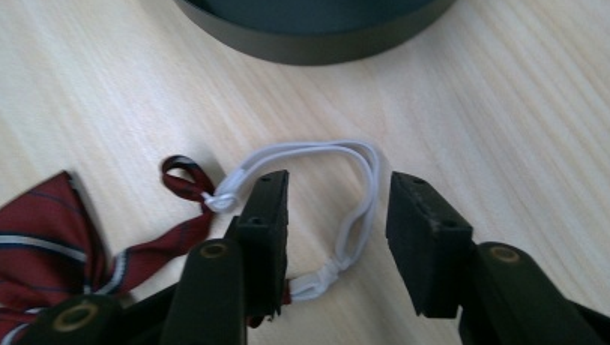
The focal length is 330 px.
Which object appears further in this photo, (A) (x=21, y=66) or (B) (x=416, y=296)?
(A) (x=21, y=66)

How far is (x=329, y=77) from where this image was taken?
13.5 centimetres

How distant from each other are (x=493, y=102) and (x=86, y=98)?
170 mm

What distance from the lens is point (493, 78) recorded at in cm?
13.2

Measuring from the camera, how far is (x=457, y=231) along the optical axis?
6.8cm

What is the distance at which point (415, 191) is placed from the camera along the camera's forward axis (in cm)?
8.4

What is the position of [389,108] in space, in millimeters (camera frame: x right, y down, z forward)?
(35, -26, 134)

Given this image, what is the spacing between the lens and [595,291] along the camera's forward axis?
12.8cm

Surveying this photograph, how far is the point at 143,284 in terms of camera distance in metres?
0.135

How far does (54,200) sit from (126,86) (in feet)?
0.181

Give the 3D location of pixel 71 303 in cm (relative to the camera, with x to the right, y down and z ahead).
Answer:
(-4.1, 2.3, 5.6)

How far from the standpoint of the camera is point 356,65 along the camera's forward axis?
13.5 cm

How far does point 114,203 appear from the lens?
0.450 feet

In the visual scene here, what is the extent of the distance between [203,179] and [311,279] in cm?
5.9

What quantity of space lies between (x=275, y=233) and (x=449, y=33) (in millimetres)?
114

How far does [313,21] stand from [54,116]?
0.384 feet

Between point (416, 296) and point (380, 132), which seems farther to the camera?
point (380, 132)

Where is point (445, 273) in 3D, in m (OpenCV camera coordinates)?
(0.030, 0.022, 0.070)

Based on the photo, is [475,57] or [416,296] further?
[475,57]

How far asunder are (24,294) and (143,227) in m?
0.050

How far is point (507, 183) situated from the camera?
5.15 inches
